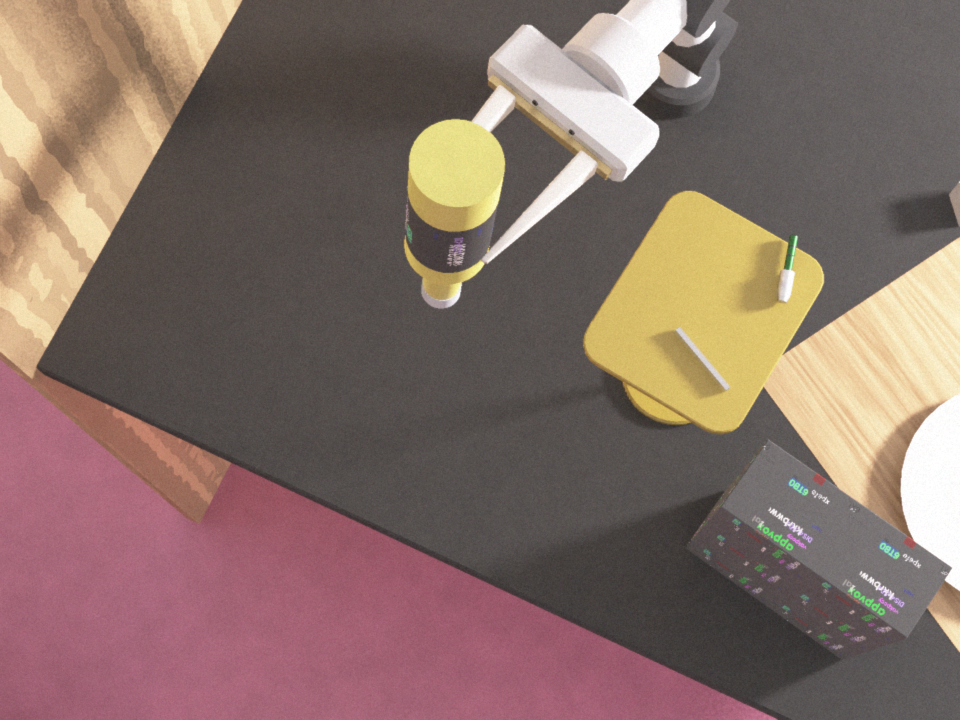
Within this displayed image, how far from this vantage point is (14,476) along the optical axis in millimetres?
2139

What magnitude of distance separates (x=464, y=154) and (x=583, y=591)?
46.9 centimetres

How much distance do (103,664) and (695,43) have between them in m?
1.25

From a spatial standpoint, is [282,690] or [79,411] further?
[282,690]

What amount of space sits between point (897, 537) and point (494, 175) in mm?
399

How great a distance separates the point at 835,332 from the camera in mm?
1345

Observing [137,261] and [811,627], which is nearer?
[811,627]

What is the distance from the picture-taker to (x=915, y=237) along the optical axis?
1.37 meters

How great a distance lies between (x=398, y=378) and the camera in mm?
1336

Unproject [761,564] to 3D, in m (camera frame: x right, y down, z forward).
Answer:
(0.214, 0.156, 1.167)

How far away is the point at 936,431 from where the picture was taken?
1308 mm

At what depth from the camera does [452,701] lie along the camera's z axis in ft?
6.74

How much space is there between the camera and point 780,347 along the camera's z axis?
1.14 metres

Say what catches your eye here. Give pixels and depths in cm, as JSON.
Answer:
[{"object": "plug", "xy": [787, 272], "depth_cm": 114.7}, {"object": "box", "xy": [818, 556], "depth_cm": 108.8}]

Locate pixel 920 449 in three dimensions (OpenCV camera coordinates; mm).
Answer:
(374, 76, 1303)

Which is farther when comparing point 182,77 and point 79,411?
point 79,411

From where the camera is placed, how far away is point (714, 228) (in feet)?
3.83

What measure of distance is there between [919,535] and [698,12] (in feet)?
1.58
